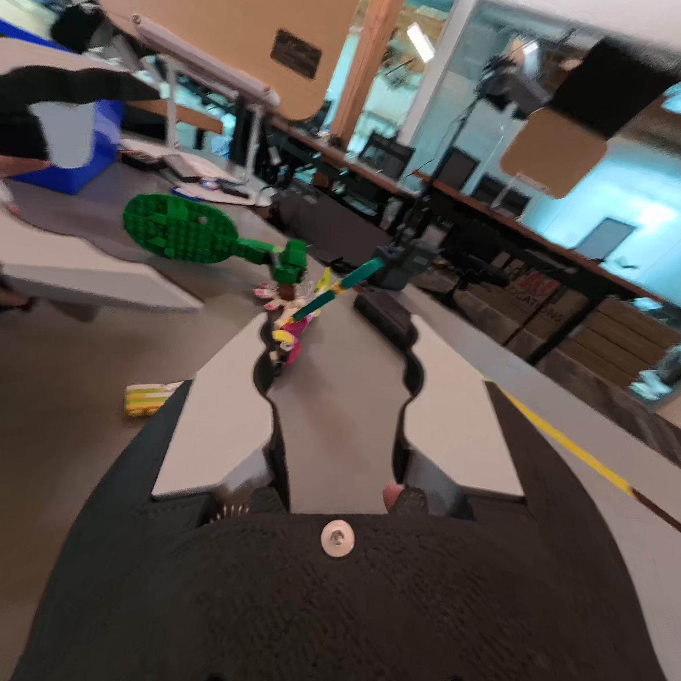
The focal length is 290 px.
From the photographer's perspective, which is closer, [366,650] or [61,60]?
[366,650]

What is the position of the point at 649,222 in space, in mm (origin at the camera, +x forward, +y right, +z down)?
(2617, 2831, -1077)

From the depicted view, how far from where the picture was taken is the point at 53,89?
0.15 meters

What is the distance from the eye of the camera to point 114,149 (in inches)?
15.90

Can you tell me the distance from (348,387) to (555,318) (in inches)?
154.27

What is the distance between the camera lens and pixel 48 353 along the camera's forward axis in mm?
165

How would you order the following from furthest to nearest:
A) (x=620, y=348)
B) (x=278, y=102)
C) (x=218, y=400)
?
(x=620, y=348) → (x=278, y=102) → (x=218, y=400)

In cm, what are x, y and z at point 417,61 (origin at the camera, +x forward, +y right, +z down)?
(340.6, 92.4, -332.6)

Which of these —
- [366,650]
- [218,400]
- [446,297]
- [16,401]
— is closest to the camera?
[366,650]

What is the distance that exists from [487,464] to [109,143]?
0.54m

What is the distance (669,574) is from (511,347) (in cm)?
277.2

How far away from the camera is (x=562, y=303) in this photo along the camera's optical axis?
3.22 metres

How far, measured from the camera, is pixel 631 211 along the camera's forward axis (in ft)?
8.74

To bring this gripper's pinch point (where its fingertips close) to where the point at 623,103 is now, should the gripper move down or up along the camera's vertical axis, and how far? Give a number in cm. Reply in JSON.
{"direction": "up", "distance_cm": 81.8}

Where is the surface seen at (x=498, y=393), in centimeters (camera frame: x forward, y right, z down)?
(8.6, 4.8, 1.6)

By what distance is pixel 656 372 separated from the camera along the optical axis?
302.5cm

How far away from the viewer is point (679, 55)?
88.87 inches

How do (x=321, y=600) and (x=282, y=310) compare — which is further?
(x=282, y=310)

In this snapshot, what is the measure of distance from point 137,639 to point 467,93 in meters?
4.45

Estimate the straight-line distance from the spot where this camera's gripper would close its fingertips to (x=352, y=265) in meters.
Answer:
0.38

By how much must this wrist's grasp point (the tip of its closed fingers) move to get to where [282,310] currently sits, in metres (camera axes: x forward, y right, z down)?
(0.148, -0.060, -0.018)

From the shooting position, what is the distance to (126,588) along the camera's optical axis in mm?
47

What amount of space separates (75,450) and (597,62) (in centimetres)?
159.4

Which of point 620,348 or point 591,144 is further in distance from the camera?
point 620,348

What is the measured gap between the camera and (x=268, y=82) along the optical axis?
17.17 inches

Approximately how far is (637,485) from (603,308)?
359.3 cm

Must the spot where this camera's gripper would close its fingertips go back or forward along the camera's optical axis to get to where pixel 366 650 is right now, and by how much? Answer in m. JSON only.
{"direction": "back", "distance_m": 0.114}
